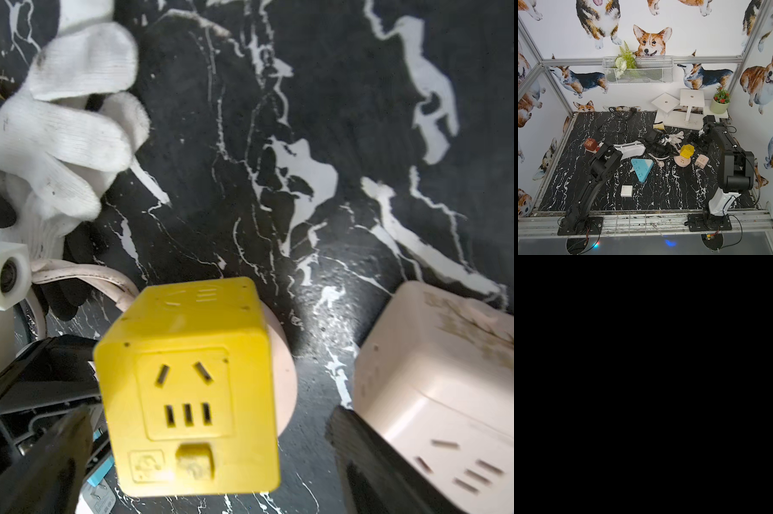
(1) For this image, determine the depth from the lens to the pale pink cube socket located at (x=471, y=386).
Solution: about 4.0 in
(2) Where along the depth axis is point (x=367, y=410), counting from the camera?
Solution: about 5.1 in
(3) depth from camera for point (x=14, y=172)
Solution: about 6.7 in
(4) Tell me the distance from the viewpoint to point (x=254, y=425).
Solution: about 3.8 in
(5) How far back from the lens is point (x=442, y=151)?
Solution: about 5.2 in
